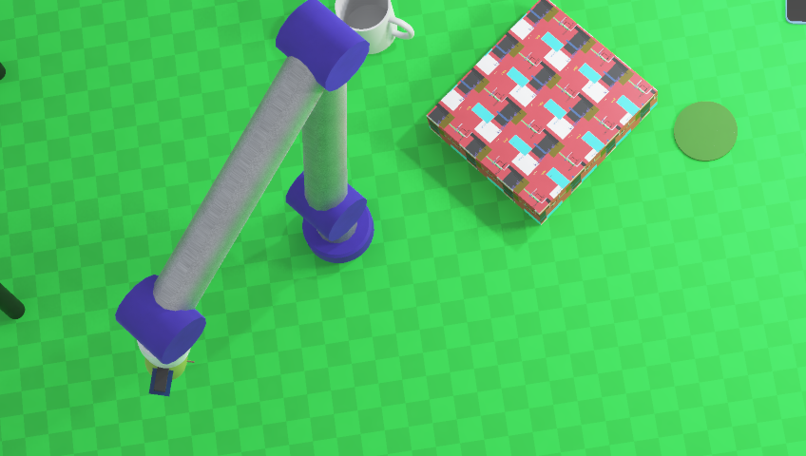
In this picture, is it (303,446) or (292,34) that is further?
(303,446)

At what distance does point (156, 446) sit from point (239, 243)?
0.321m

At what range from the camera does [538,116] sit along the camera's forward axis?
10.113ft

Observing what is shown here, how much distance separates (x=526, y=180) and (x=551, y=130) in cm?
8.4

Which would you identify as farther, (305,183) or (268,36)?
(268,36)

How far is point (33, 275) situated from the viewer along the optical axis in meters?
3.156

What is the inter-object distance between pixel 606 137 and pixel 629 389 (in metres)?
0.363

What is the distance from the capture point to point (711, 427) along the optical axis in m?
2.984

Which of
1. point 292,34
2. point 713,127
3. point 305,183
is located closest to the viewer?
point 292,34

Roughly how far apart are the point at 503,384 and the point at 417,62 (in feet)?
1.675

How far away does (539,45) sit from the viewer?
3.114 meters

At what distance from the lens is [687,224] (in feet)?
10.082

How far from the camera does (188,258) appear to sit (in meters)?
2.635

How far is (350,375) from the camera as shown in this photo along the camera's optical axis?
3.061 meters

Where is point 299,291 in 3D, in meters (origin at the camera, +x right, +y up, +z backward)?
(-0.150, -0.092, -3.106)

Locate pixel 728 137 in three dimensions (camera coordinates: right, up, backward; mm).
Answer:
(474, 132, -3100)

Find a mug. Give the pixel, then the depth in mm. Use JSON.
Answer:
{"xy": [373, 22], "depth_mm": 3211}

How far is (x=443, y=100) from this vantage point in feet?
10.188
